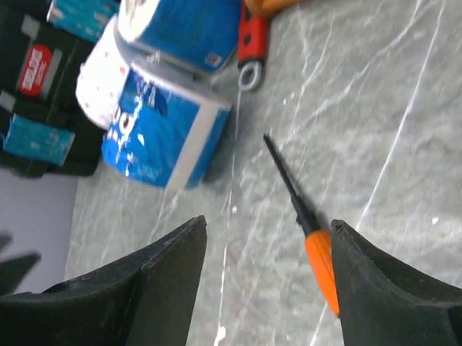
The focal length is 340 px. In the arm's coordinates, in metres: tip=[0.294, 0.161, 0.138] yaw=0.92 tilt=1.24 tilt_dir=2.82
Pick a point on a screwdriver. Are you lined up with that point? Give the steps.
Screwdriver: at (318, 238)
Going straight down, the gripper lands at: (396, 239)
Gap right in the picture ≈ -0.052 m
Gap up in the picture ≈ 0.003 m
Picture right, in the arm's axes = (cos(yaw), sin(yaw)) = (cos(0.92), sin(0.92)) = (0.606, 0.796)
Picture up, in the arm's axes = (-sin(yaw), cos(yaw)) = (-0.796, 0.606)
Move = gap right × picture right + gap up × picture up = -0.052 × (0.606, 0.796) + 0.003 × (-0.796, 0.606) = (-0.034, -0.040) m
Goal = tip + move = (0.294, 0.161) + (-0.034, -0.040) = (0.260, 0.121) m
Length of the move = √((-0.034)² + (-0.040)²) = 0.052 m
Lined up (within 0.02 m)? 0.052 ≥ 0.02, so no
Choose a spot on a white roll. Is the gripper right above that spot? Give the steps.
White roll: at (100, 81)
Going straight down, the gripper lands at: (396, 239)
Gap right in the picture ≈ -0.303 m
Gap up in the picture ≈ 0.197 m
Picture right, in the arm's axes = (cos(yaw), sin(yaw)) = (cos(0.92), sin(0.92)) = (0.606, 0.796)
Picture up, in the arm's axes = (-sin(yaw), cos(yaw)) = (-0.796, 0.606)
Move = gap right × picture right + gap up × picture up = -0.303 × (0.606, 0.796) + 0.197 × (-0.796, 0.606) = (-0.340, -0.122) m
Goal = tip + move = (0.294, 0.161) + (-0.340, -0.122) = (-0.046, 0.039) m
Length of the move = √((-0.340)² + (-0.122)²) = 0.361 m
Lined up (within 0.02 m)? 0.361 ≥ 0.02, so no
